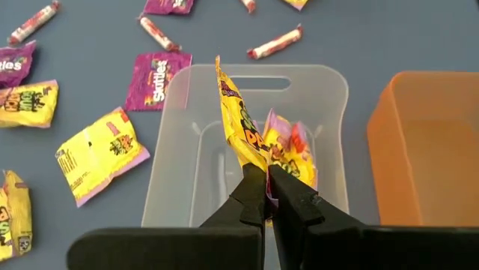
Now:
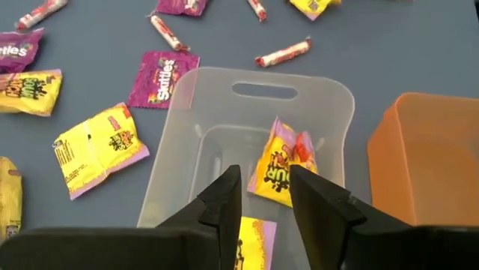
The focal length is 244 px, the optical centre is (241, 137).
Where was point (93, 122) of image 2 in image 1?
[92, 129]
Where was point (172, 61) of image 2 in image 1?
[165, 62]
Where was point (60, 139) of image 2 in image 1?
[62, 149]
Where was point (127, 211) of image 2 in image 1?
[133, 213]
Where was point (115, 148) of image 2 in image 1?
[116, 153]
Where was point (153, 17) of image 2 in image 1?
[143, 19]
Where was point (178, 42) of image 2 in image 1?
[169, 42]
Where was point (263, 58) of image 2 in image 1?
[255, 50]
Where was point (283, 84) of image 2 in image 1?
[275, 75]
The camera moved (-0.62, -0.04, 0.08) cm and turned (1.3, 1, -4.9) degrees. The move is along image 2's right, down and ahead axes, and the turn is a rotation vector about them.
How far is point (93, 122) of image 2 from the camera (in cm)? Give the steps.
In image 1: (92, 129)
Lens distortion: small
Corrected for the turn = (92, 129) rotated by (-1.3, -1, 4.9) degrees = (87, 121)
Shift in x = 87 - 93 = -6 px, too small to triangulate
Depth by eye ≈ 26.0 cm
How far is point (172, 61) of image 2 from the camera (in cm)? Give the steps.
In image 1: (165, 62)
Lens distortion: small
Corrected for the turn = (165, 62) rotated by (-1.3, -1, 4.9) degrees = (167, 61)
Shift in x = 167 - 172 = -5 px, too small to triangulate
Depth by eye ≈ 29.8 cm
